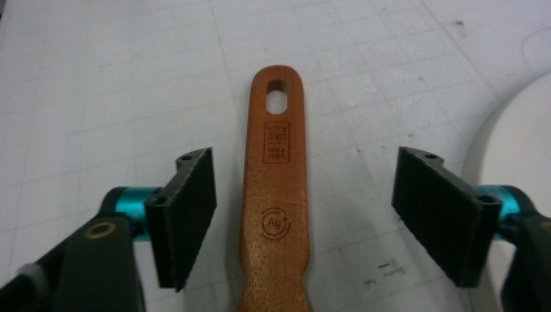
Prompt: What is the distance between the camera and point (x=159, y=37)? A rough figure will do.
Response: Around 16 centimetres

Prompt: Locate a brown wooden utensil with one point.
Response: (x=277, y=195)

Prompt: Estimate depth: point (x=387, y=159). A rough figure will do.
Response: Around 12 centimetres

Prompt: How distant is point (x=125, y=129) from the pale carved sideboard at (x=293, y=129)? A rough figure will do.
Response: Pale carved sideboard not visible

